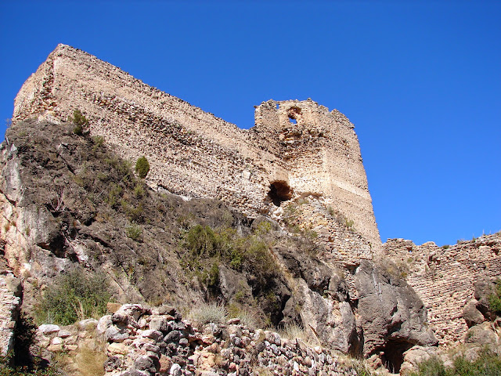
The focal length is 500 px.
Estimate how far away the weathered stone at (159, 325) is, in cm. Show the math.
Endpoints: (148, 325), (168, 325)
Physical size ≈ 26.3 cm
Size in pixels = 168 - 148 = 20 px
Depth = focal length × physical size / size in pixels = 500 × 26.3 / 20 = 657.5 cm
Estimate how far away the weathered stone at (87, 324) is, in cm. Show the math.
Endpoints: (77, 325), (98, 322)
Physical size ≈ 27.9 cm
Size in pixels = √((98 - 77)² + (325 - 322)²) = 21 px
Depth = focal length × physical size / size in pixels = 500 × 27.9 / 21 = 664.3 cm
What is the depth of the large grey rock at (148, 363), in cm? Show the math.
Endpoints: (134, 361), (158, 370)
Physical size ≈ 30.9 cm
Size in pixels = √((158 - 134)² + (370 - 361)²) = 26 px
Depth = focal length × physical size / size in pixels = 500 × 30.9 / 26 = 594.2 cm
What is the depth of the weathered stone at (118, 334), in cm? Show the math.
Endpoints: (104, 334), (129, 334)
Physical size ≈ 31.4 cm
Size in pixels = 129 - 104 = 25 px
Depth = focal length × physical size / size in pixels = 500 × 31.4 / 25 = 628.0 cm
